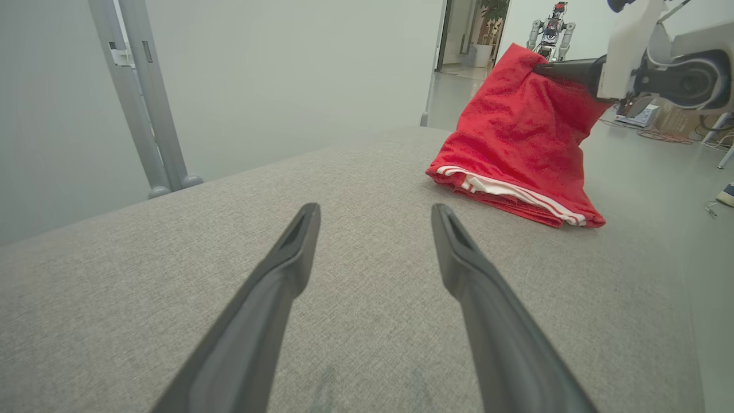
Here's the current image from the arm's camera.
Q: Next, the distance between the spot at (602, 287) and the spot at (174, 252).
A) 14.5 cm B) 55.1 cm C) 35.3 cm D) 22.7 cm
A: C)
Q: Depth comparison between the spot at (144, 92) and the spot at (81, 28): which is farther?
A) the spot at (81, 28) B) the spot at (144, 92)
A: B)
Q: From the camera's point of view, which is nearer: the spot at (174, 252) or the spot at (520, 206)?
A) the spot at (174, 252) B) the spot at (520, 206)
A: A)
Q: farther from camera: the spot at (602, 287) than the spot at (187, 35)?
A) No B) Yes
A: A)
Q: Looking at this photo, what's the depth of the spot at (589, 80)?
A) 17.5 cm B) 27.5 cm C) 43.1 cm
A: B)
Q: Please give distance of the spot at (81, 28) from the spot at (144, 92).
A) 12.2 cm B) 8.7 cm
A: A)
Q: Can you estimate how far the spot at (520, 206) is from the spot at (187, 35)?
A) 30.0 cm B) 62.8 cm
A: B)
